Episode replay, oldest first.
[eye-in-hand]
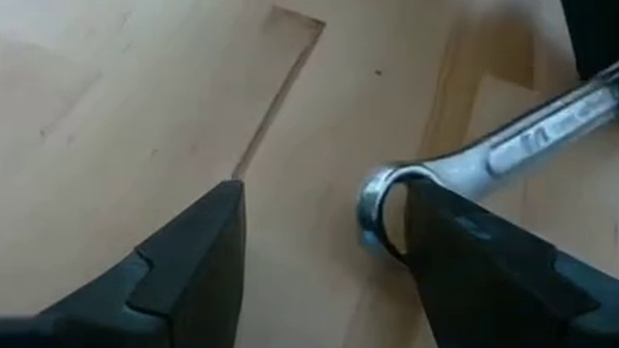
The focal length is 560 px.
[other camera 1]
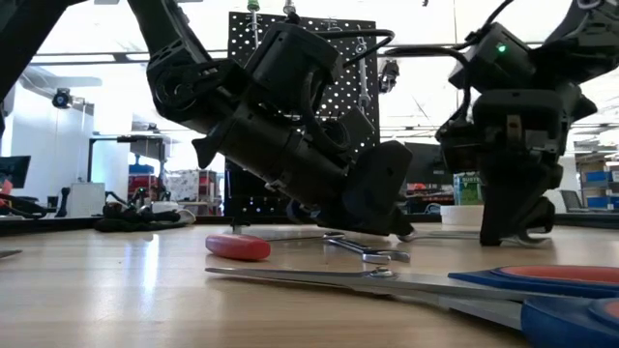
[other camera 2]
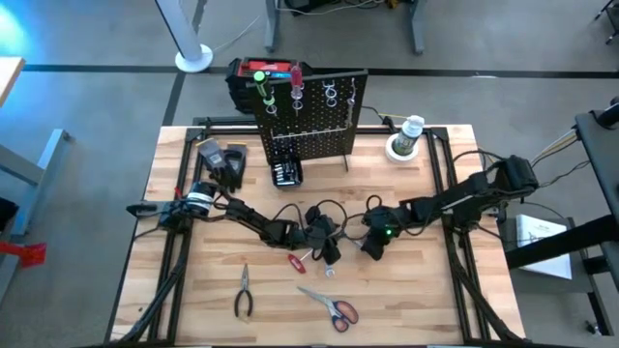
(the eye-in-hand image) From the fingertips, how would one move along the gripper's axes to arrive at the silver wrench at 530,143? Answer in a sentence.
The TCP reaches the silver wrench at 530,143 after a tool-frame translation of 47 mm right, 5 mm up and 19 mm forward.
